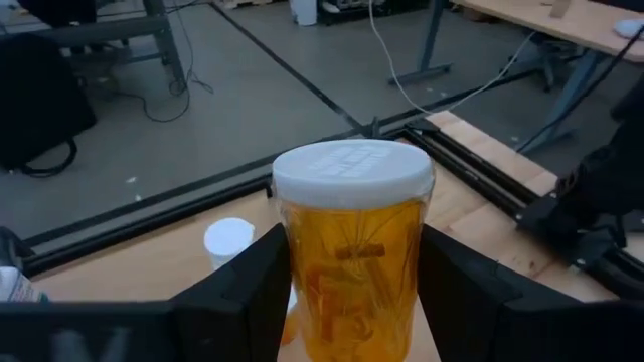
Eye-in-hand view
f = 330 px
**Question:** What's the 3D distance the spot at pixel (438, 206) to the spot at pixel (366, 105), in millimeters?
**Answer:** Roughly 2007 millimeters.

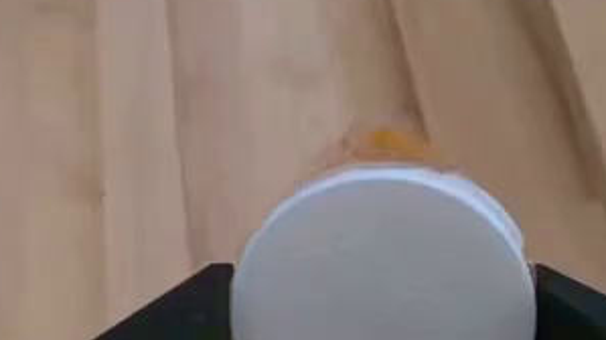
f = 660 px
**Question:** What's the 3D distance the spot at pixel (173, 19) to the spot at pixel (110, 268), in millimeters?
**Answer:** Roughly 161 millimeters.

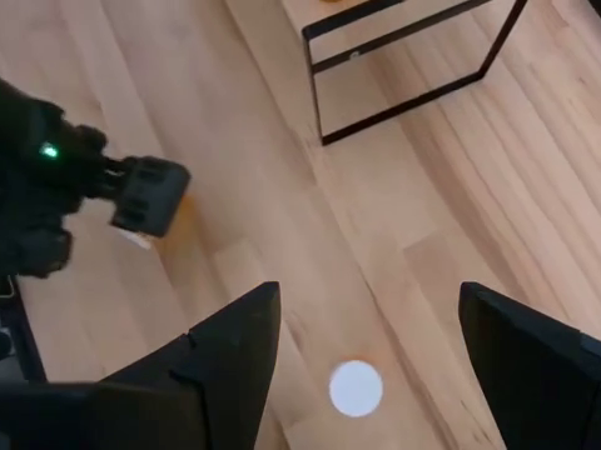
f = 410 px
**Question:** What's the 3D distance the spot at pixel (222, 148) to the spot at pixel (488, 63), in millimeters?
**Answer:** Roughly 306 millimeters.

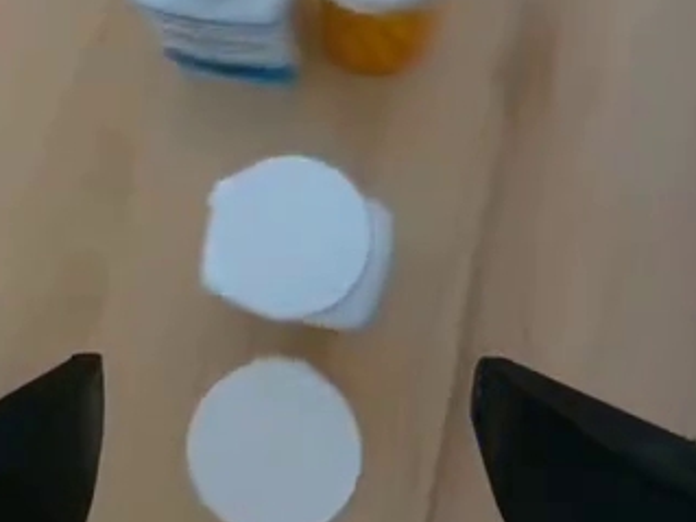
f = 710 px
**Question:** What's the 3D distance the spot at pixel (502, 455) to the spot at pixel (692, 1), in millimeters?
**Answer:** Roughly 387 millimeters.

